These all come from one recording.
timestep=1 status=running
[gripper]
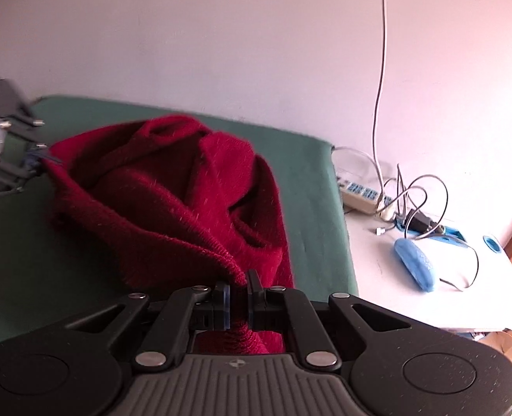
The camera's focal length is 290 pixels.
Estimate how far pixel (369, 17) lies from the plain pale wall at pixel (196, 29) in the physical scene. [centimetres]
Close to 38.9 centimetres.
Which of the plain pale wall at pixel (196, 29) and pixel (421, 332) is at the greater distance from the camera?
Probably the plain pale wall at pixel (196, 29).
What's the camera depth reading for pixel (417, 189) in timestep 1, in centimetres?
Estimated at 73.2 centimetres.
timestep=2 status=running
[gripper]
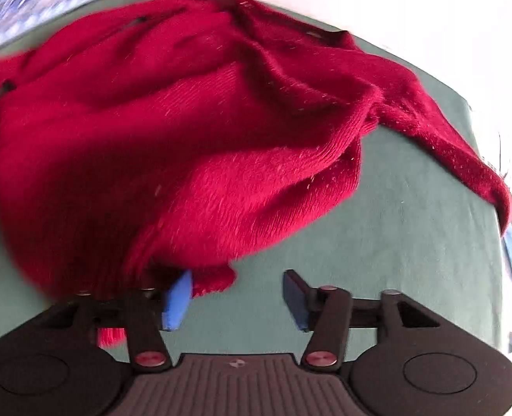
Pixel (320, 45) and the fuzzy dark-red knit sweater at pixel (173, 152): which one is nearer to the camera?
the fuzzy dark-red knit sweater at pixel (173, 152)
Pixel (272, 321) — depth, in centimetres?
Around 16.8 centimetres.
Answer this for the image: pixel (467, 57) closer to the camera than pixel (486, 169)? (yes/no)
No.
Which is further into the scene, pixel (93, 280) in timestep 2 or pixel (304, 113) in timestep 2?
Pixel (304, 113) in timestep 2 lies farther out.
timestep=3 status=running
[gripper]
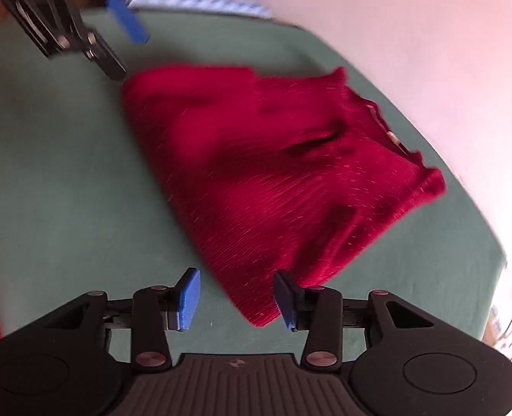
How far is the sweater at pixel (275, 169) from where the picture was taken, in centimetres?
It's roughly 25.5 centimetres from the lens.
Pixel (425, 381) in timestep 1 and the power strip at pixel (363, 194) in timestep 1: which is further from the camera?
Probably the power strip at pixel (363, 194) in timestep 1.
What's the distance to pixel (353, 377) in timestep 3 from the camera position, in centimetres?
Estimated at 5.3 centimetres.
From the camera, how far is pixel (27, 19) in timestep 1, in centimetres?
About 50.7 centimetres from the camera.
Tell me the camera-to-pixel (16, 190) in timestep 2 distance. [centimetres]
The depth is 16.4 centimetres.
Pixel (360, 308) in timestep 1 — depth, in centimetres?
Maybe 8.8 centimetres.
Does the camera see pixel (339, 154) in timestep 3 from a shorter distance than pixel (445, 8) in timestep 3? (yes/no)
Yes.
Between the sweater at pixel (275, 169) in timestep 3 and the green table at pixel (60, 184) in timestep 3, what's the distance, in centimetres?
It comes to 18.3 centimetres.
